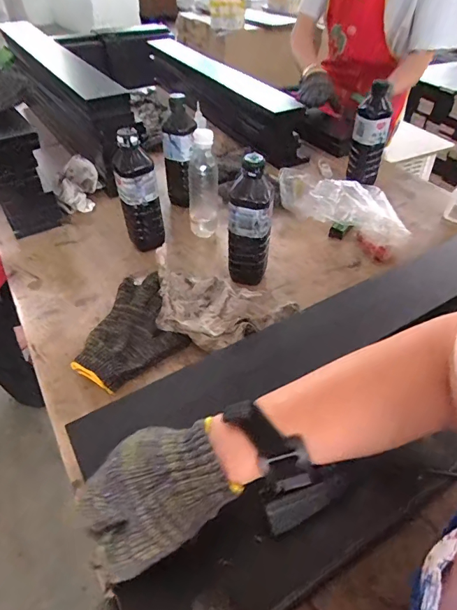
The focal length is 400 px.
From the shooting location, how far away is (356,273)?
0.689 meters

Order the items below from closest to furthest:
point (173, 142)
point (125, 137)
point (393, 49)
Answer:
point (125, 137) < point (173, 142) < point (393, 49)

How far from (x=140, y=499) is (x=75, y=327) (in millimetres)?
386

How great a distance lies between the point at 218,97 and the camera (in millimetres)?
1083

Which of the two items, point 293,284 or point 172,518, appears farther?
point 293,284

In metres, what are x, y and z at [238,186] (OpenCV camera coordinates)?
(0.014, -0.162, 0.550)

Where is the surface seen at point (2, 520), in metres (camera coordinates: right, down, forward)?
(-0.640, 0.608, 1.135)

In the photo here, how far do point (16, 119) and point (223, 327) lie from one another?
0.553m

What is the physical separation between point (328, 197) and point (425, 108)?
187.1cm

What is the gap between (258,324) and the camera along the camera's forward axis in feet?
1.896

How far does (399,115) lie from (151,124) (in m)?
0.753

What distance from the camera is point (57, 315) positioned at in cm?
61.7

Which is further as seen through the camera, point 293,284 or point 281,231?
point 281,231

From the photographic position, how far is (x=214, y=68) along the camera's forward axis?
1.373 metres

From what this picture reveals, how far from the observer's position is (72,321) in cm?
60.9

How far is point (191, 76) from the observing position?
1171 millimetres

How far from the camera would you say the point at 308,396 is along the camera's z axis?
1.005ft

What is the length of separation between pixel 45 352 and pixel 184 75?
995mm

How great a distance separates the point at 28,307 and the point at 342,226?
0.554 meters

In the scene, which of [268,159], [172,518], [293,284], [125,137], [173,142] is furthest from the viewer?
[268,159]

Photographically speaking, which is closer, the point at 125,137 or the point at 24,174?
the point at 125,137

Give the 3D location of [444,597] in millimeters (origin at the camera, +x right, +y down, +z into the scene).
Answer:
(118, 159, 218)

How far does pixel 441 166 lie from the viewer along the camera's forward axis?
2072 millimetres
